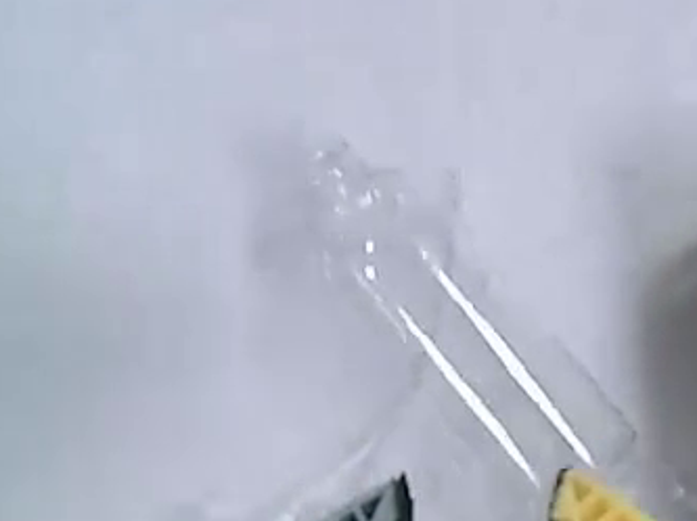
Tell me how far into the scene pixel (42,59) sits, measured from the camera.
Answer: Approx. 293mm
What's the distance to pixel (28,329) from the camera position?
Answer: Approx. 279mm
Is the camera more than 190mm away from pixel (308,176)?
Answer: Yes
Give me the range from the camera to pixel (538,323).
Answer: Approx. 256mm
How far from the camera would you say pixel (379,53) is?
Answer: Approx. 276mm
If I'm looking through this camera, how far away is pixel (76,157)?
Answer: Approx. 286mm
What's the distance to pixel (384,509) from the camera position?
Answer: Approx. 120mm
